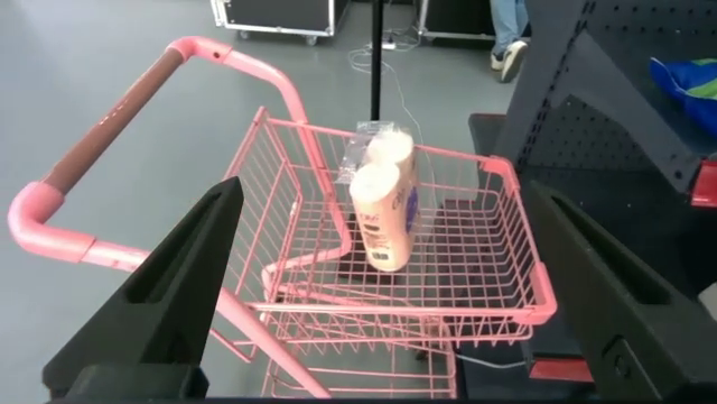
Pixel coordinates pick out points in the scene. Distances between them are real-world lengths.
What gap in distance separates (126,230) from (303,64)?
4.805ft

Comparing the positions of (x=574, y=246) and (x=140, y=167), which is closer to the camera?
(x=574, y=246)

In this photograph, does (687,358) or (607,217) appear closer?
(687,358)

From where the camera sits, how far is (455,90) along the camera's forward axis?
7.117ft

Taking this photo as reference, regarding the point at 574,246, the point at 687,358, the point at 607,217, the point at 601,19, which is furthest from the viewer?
the point at 607,217

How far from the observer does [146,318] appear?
76mm

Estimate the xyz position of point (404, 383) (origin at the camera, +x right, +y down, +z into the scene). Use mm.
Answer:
(133, 487, 1024)

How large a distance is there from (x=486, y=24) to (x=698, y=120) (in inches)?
86.00

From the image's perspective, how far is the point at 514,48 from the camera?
1.934 m

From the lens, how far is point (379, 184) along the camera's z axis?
0.530 m

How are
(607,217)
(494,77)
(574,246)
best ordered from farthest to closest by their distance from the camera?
(494,77) → (607,217) → (574,246)

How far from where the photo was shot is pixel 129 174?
1.705m

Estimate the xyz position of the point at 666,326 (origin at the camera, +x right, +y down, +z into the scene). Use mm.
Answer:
(62, 24, 74)

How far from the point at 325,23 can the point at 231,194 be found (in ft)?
8.408

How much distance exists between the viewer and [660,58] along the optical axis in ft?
1.490

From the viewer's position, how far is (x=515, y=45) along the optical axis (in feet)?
6.308

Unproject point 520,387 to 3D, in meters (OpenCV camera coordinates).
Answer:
(0.425, 0.468, 0.957)

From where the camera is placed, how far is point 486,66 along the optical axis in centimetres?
231.7

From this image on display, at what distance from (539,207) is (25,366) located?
5.073 feet

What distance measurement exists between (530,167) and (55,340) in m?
1.469

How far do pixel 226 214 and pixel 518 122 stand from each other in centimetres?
67.2

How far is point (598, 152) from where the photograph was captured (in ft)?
2.189

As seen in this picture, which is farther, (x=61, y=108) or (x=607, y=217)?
(x=61, y=108)
